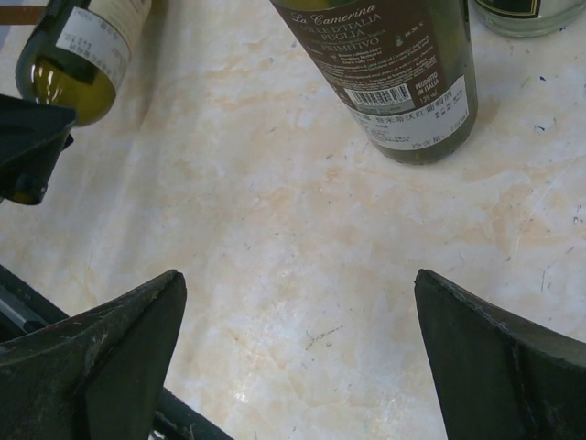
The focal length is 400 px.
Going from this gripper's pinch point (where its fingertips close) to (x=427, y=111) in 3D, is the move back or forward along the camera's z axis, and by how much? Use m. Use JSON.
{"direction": "forward", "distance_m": 0.047}

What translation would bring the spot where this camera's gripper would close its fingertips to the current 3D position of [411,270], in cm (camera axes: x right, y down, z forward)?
(7.5, 1.2, 10.8)

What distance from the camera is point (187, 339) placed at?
0.327 m

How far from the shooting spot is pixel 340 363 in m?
0.265

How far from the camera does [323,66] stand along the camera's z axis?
0.174m

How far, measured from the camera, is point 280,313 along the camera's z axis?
0.293 meters

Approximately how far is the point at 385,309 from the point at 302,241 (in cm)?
7.9

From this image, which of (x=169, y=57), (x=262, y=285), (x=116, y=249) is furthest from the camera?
(x=169, y=57)

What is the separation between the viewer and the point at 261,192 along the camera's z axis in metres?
0.326

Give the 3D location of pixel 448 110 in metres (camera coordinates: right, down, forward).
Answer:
(0.081, -0.057, 0.202)

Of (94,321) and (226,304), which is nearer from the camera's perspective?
(94,321)

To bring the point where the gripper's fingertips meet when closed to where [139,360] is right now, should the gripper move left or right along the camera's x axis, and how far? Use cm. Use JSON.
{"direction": "left", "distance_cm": 4.4}

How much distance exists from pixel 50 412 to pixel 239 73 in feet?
1.116

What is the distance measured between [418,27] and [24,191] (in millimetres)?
301

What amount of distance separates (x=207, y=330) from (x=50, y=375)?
10.14 inches

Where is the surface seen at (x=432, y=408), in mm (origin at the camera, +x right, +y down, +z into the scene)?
(84, 113, 233)

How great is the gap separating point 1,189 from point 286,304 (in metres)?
0.229

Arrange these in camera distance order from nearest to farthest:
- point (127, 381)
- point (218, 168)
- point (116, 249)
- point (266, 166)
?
point (127, 381)
point (266, 166)
point (218, 168)
point (116, 249)

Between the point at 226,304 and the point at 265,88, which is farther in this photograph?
the point at 265,88

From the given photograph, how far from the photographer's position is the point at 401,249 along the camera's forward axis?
0.862 ft

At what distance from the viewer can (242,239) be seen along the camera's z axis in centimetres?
32.4

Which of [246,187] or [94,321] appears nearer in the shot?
[94,321]

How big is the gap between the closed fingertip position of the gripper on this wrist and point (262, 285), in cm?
16.2

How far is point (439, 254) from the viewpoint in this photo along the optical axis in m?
0.251

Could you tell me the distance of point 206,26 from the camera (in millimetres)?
403

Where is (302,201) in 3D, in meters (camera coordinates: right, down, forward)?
(0.008, -0.014, 0.306)

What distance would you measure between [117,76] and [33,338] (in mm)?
322
